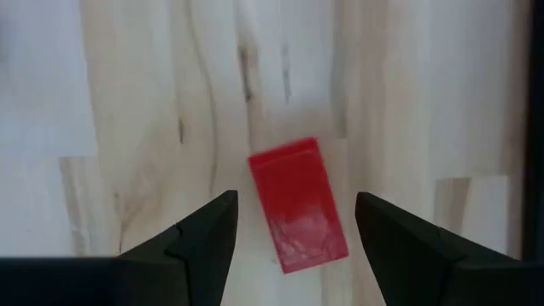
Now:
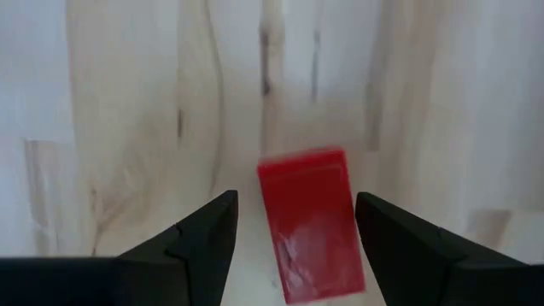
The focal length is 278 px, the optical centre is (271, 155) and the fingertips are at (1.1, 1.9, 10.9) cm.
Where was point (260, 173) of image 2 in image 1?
[250, 162]
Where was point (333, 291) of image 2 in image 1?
[320, 256]
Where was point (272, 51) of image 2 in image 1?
[249, 64]
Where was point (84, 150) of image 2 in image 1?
[106, 161]
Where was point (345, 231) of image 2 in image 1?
[324, 204]
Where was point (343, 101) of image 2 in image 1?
[314, 100]
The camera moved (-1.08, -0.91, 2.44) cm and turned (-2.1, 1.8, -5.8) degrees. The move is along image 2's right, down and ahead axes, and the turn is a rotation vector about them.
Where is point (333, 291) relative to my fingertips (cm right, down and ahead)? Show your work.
Same point in image 1: (320, 256)
Lens distortion: small
Without the rotation = (320, 256) rotated by (2.1, -1.8, 5.8) degrees = (301, 248)
Shift in y = 248 - 291 = -43 px
Pixels from centre = 248 - 155 = 93 px
Depth = (focal length * move down - pixels from centre * move ahead) / shift = (278 * (-0.91) - 93 * 2.44) / (-43) = (-252.98 - 226.92) / (-43) = -479.9 / (-43) = 11.2 cm
Right of the camera = (x - centre x) * depth / focal length = (333 - 271) * 11.2 / 278 = 2.5 cm
Down from the camera = (y - centre y) * depth / focal length = (291 - 155) * 11.2 / 278 = 5.5 cm
Offset = (right, down, depth) - fingertips = (2.5, 5.5, 11.2) - (1.1, 1.9, 10.9) = (1.4, 3.6, 0.3) cm
Between the fingers? no
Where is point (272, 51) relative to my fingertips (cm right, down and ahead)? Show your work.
Same point in image 1: (249, 64)
Lens distortion: small
Without the rotation = (249, 64) rotated by (2.1, -1.8, 5.8) degrees = (250, 50)
Shift in x = 250 - 272 = -22 px
Pixels from centre = 250 - 271 = -21 px
Depth = (focal length * move right - pixels from centre * move ahead) / shift = (278 * (-1.08) - (-21) * 2.44) / (-22) = (-300.24 - (-51.24)) / (-22) = -249 / (-22) = 11.3 cm
Right of the camera = (x - centre x) * depth / focal length = (272 - 271) * 11.3 / 278 = 0.0 cm
Down from the camera = (y - centre y) * depth / focal length = (51 - 155) * 11.3 / 278 = -4.2 cm
Offset = (right, down, depth) - fingertips = (0.0, -4.2, 11.3) - (1.1, 1.9, 10.9) = (-1.1, -6.1, 0.4) cm
Between the fingers? no
